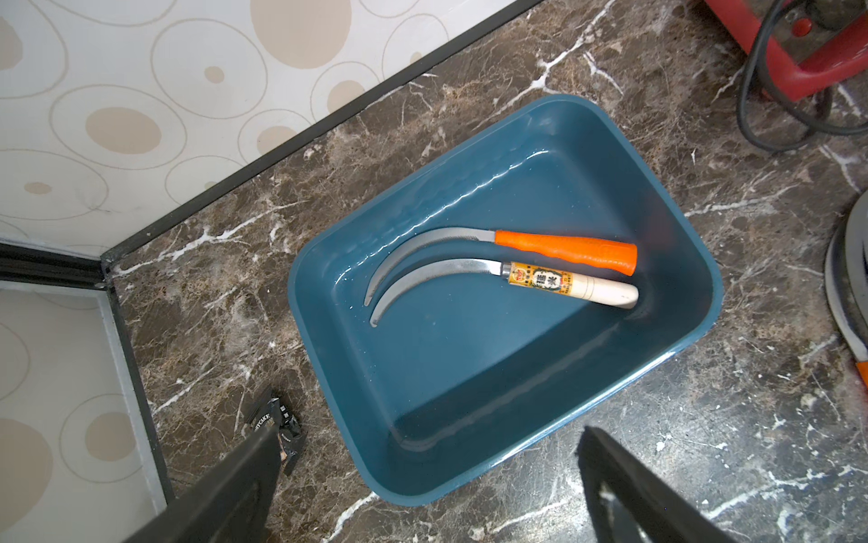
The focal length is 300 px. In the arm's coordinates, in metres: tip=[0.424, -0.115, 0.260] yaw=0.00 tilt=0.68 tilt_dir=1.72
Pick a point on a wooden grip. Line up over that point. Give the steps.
Wooden grip: pixel (587, 289)
Spot straight below the gripper: (458, 368)
Error right in the picture ≈ 0.133 m
Error up in the picture ≈ 0.074 m
Picture right, in the arm's axes = (cos(yaw), sin(yaw)) = (cos(0.00), sin(0.00)) = (1.000, 0.000)
Picture up, in the arm's axes = (-sin(yaw), cos(yaw)) = (0.000, 1.000)
Move = error right * picture right + error up * picture up = 0.133 * (1.000, 0.000) + 0.074 * (0.000, 1.000) = (0.133, 0.074) m
New position = tip + move = (0.424, -0.115) + (0.133, 0.074) = (0.557, -0.041) m
Length of the move = sqrt(0.133^2 + 0.074^2) = 0.152 m
Already lined up (within 0.02 m)? 0.152 >= 0.02, so no
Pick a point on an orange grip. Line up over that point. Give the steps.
Orange grip: pixel (563, 249)
Spot straight below the gripper: (458, 368)
Error right in the picture ≈ 0.116 m
Error up in the picture ≈ 0.116 m
Picture right, in the arm's axes = (cos(yaw), sin(yaw)) = (cos(0.00), sin(0.00)) = (1.000, 0.000)
Picture up, in the arm's axes = (-sin(yaw), cos(yaw)) = (0.000, 1.000)
Move = error right * picture right + error up * picture up = 0.116 * (1.000, 0.000) + 0.116 * (0.000, 1.000) = (0.116, 0.116) m
New position = tip + move = (0.424, -0.115) + (0.116, 0.116) = (0.540, 0.001) m
Length of the move = sqrt(0.116^2 + 0.116^2) = 0.164 m
Already lined up (within 0.02 m)? 0.164 >= 0.02, so no
